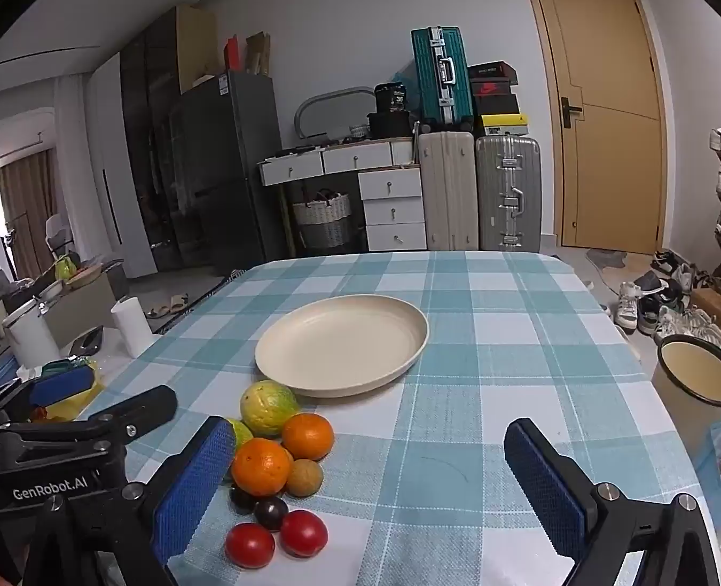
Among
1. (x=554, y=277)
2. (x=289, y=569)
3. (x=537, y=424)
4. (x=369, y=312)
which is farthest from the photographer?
(x=554, y=277)

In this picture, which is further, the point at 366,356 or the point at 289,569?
the point at 366,356

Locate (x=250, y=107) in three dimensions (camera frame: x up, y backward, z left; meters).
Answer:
(1.264, -1.867, 0.733)

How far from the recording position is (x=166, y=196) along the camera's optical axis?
7.465 ft

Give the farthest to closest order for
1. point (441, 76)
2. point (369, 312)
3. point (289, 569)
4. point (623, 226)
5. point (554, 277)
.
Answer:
point (623, 226), point (441, 76), point (554, 277), point (369, 312), point (289, 569)

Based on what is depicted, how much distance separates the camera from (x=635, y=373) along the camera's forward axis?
0.829 feet

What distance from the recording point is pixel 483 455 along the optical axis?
0.709 feet

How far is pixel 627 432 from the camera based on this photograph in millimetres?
193

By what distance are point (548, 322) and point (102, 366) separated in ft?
3.040

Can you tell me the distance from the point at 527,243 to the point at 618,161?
1.074 metres

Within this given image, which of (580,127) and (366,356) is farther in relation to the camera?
(580,127)

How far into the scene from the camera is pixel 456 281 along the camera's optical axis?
523mm

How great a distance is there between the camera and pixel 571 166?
1749 millimetres

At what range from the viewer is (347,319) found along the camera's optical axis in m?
0.434

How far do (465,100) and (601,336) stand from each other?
1.601 metres

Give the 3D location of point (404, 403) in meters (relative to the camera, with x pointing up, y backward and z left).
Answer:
(-0.100, -0.285, -0.040)

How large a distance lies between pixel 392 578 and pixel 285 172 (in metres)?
1.982

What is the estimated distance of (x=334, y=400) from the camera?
30.2 centimetres

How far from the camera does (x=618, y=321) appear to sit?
103.0 cm

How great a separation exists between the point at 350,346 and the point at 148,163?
278.2cm

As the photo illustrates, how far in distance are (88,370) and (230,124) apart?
2058 millimetres

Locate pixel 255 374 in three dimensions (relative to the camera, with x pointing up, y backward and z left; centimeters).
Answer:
(-9.3, -35.9, 12.3)

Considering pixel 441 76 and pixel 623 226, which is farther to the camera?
pixel 623 226
